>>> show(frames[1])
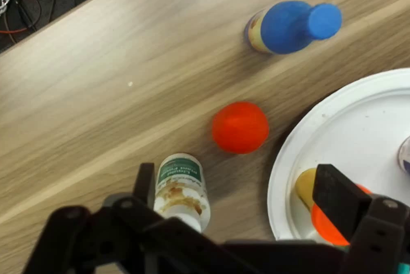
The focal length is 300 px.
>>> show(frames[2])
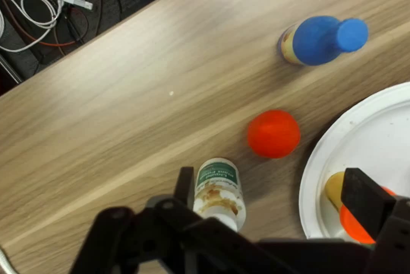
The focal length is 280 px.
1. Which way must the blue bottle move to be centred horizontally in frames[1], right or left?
left
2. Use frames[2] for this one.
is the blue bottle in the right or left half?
right
